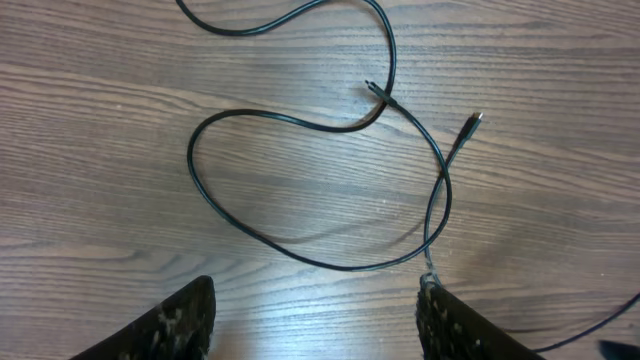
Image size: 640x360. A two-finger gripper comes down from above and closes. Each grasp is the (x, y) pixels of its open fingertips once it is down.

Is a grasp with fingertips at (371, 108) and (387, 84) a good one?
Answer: Yes

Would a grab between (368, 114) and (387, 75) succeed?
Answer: Yes

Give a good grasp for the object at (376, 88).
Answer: [[378, 112], [392, 86]]

